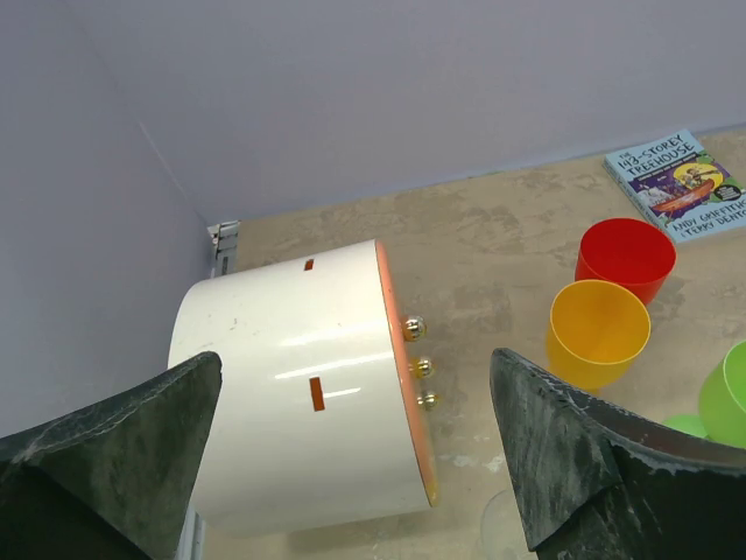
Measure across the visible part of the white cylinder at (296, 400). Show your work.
Physical size ≈ 21.0 cm
Edges: (270, 267), (322, 525)
Size in pixels = √((322 − 270)² + (525 − 267)²) = 263 px
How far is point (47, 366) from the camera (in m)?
0.39
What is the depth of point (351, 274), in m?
0.34
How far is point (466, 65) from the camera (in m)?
0.62
